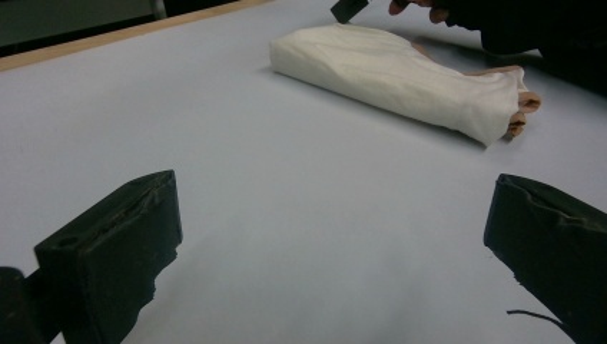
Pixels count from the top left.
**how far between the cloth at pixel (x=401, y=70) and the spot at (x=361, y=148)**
about 9 centimeters

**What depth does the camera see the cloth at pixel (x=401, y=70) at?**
about 26 centimeters

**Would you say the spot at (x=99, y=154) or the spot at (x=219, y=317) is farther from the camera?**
the spot at (x=99, y=154)

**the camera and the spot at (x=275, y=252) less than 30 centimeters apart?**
yes

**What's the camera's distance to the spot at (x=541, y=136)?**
about 25 centimeters

